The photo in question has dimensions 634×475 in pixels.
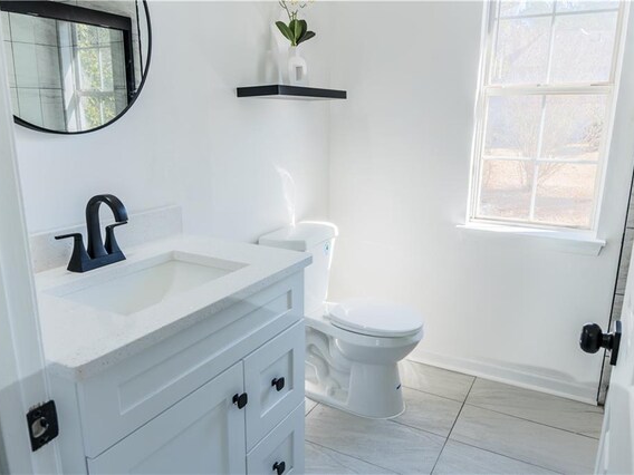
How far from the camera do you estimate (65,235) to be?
1320 mm

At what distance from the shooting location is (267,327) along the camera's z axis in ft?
4.41

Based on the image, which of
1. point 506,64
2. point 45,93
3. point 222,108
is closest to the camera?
point 45,93

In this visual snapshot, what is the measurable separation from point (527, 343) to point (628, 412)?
1.82 metres

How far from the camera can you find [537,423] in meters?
2.15

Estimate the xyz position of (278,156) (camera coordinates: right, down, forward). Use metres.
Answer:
(-0.19, -0.39, 2.27)

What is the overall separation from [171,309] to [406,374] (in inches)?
71.9

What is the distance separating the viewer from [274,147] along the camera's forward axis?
2.23 metres

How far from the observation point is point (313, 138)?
99.9 inches

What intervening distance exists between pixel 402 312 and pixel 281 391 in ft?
2.78

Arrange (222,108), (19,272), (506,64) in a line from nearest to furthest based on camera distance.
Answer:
1. (19,272)
2. (222,108)
3. (506,64)

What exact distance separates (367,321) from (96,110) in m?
1.33

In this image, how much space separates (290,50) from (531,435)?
6.64 feet

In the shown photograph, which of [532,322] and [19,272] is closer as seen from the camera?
[19,272]

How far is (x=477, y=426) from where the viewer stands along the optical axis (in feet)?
6.98

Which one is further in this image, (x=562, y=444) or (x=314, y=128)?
(x=314, y=128)

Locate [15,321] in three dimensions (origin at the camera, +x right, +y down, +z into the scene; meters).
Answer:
(-0.36, 0.10, 0.56)

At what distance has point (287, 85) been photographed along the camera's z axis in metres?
2.00

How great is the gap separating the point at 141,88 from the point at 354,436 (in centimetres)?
166

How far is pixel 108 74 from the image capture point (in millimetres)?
1462

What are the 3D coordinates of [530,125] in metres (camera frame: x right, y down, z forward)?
(1.04, -0.54, 2.25)

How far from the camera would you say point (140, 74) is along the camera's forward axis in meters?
1.53

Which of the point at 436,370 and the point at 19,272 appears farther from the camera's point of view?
the point at 436,370
